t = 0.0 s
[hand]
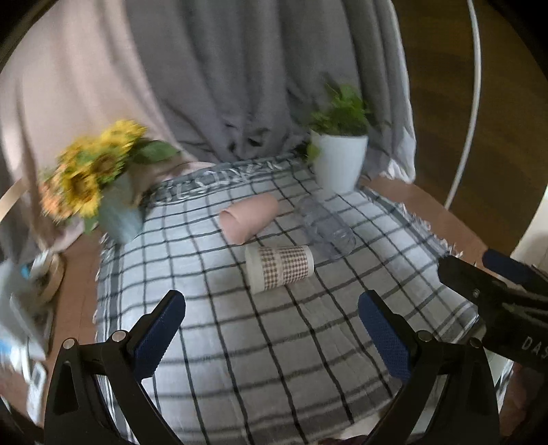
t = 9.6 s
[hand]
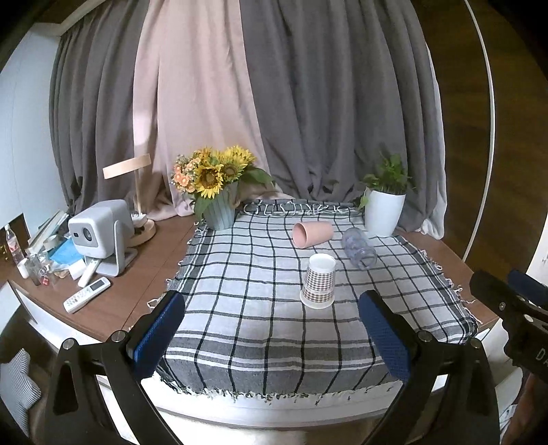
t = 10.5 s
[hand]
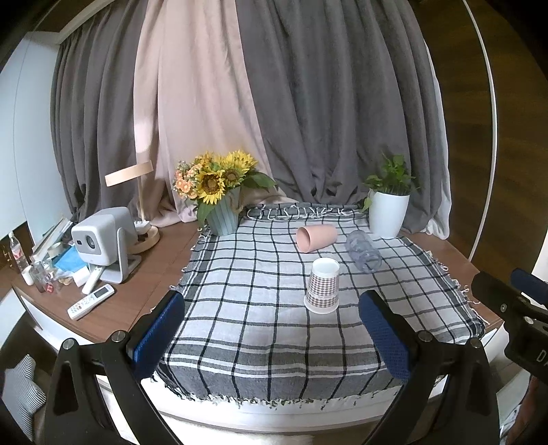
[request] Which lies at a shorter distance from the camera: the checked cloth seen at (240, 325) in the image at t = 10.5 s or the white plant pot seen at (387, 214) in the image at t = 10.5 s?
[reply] checked cloth
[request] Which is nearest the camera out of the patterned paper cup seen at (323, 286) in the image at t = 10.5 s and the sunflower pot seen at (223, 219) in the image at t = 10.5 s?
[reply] patterned paper cup
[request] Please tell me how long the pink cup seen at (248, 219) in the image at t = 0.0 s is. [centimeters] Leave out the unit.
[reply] 12.6
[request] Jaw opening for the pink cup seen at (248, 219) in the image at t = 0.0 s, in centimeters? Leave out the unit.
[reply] 6.8
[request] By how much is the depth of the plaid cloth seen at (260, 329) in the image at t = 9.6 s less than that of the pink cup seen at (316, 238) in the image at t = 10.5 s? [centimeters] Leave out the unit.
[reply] 20.7
